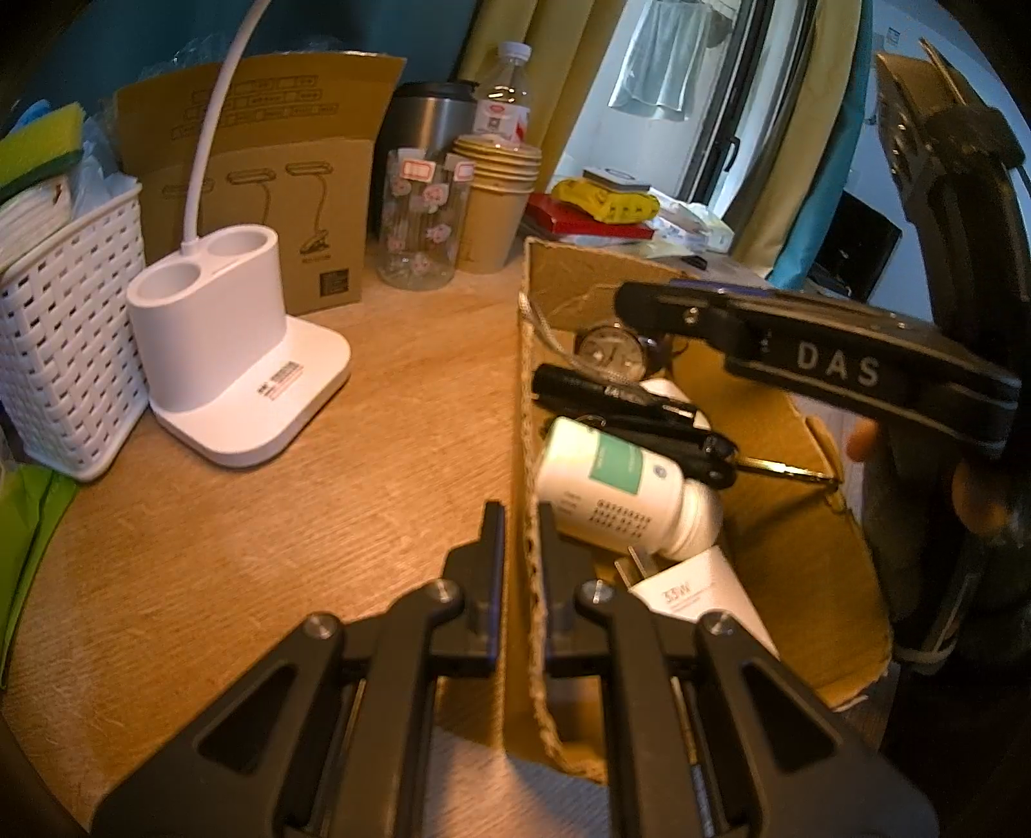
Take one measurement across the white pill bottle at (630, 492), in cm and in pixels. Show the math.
Real size ≈ 4.1 cm
Endpoints: (608, 550), (647, 449)
Apparent size = √((647 − 608)² + (550 − 449)²) = 108 px
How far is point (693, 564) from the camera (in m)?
0.123
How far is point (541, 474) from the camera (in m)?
0.134
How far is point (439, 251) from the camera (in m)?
0.270
